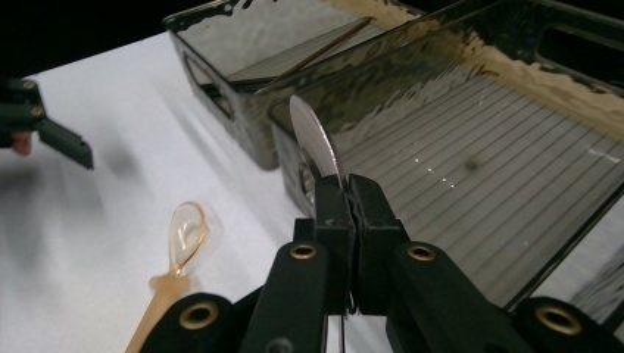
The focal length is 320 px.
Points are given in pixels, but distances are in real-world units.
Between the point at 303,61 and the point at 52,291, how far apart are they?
0.290m

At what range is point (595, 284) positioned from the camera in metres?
0.185

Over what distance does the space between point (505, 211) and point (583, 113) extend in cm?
13.5

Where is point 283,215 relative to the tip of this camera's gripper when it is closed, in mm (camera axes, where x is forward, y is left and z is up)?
(119, 29, -22)

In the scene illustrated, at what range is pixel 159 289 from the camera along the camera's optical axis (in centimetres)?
19.1

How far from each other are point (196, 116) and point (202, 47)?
0.071m

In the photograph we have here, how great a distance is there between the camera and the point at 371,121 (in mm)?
269

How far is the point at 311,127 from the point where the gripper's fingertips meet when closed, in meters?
0.025

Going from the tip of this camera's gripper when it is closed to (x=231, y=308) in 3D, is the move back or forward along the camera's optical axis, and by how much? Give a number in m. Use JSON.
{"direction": "back", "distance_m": 0.055}

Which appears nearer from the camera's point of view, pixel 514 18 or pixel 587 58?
pixel 587 58

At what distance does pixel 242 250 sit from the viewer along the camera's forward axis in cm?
21.6

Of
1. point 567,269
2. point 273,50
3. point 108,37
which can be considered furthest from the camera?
point 108,37

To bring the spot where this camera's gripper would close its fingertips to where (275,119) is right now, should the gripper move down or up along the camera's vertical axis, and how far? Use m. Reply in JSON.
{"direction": "up", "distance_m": 0.039}

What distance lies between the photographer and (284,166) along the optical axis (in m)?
0.210

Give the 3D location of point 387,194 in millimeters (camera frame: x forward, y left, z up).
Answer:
(237, -56, -14)

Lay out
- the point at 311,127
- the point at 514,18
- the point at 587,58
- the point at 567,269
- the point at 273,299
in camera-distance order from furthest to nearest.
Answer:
the point at 514,18
the point at 587,58
the point at 567,269
the point at 311,127
the point at 273,299

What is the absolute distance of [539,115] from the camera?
0.281 m

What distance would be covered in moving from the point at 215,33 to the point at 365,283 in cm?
31.5

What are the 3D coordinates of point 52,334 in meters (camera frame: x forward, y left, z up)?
(0.189, 0.154, -0.094)

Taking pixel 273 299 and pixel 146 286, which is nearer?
pixel 273 299

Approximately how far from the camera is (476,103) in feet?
0.979

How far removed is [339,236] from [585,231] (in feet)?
0.717

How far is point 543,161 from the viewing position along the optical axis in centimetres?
24.8

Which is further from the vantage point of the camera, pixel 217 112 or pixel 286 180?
pixel 217 112

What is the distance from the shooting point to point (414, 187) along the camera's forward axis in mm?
240

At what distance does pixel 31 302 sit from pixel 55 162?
135 mm

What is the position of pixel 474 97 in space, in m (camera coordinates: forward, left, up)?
(0.304, -0.155, 0.075)
